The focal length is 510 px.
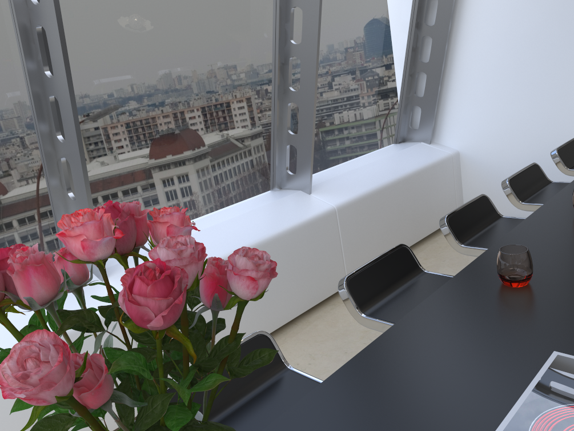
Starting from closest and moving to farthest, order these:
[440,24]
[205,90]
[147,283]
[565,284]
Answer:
1. [147,283]
2. [565,284]
3. [205,90]
4. [440,24]

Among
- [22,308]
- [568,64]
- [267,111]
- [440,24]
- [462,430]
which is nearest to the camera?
[22,308]

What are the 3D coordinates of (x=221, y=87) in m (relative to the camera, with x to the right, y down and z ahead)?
(-0.40, -0.77, 3.05)

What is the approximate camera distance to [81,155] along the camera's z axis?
2.25 meters

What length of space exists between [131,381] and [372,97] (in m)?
3.85

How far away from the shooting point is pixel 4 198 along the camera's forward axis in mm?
2382

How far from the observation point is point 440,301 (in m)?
1.44

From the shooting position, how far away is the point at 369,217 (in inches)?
144

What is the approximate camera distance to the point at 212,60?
294 centimetres

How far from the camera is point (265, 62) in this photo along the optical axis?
3.23 meters

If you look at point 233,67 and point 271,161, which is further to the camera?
point 271,161

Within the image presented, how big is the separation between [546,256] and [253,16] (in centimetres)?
220

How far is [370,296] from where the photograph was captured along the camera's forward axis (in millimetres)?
1741

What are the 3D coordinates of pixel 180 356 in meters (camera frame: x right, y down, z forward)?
(-0.14, 0.19, 0.67)

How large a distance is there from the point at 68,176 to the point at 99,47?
65 centimetres

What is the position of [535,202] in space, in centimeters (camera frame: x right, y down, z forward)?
(121, -7, 246)

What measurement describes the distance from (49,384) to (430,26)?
14.3 ft

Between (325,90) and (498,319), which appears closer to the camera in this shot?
(498,319)

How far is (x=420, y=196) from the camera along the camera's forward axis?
4080mm

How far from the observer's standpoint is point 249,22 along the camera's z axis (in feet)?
9.94

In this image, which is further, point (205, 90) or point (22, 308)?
point (205, 90)

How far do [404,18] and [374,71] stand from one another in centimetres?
50

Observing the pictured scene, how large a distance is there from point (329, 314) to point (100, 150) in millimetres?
1726
